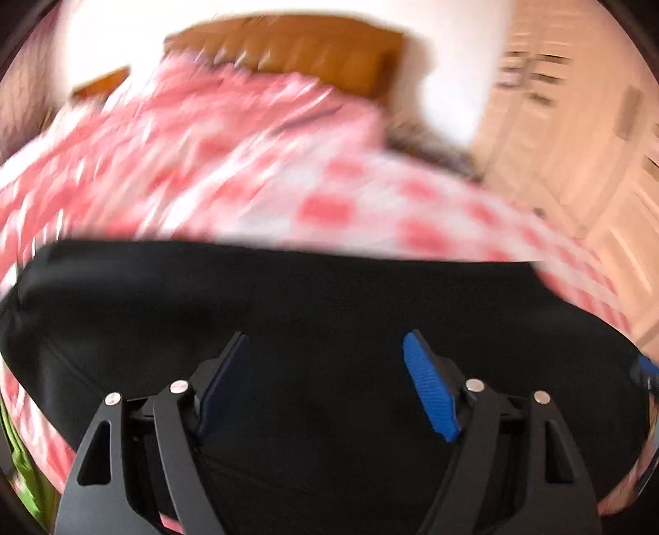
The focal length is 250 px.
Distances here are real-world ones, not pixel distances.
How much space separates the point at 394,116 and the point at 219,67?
1200mm

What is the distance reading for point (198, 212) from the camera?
251 mm

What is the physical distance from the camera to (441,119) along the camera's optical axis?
4.386ft

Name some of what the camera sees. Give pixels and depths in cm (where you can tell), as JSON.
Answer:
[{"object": "black pants", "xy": [288, 305], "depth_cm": 18.3}, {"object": "rumpled pink quilt", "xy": [185, 124]}, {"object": "pink-and-white checked cover", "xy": [329, 206], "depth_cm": 28.0}]

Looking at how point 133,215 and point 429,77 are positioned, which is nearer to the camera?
point 133,215

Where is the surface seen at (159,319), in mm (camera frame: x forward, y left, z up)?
(149, 120, -34)

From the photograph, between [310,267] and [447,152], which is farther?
[447,152]

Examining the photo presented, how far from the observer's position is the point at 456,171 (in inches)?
47.09

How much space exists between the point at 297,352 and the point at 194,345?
0.07 meters

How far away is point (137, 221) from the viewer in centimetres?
23.0

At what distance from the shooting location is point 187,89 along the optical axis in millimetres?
780

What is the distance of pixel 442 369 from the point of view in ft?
0.27

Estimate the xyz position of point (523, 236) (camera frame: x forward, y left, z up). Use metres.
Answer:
(0.322, -0.314, 0.056)

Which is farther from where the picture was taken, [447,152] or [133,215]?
[447,152]

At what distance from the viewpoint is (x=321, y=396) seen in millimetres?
145

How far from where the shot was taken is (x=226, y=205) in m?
0.26

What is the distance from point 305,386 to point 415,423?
77 mm

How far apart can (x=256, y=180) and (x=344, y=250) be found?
15.8 cm
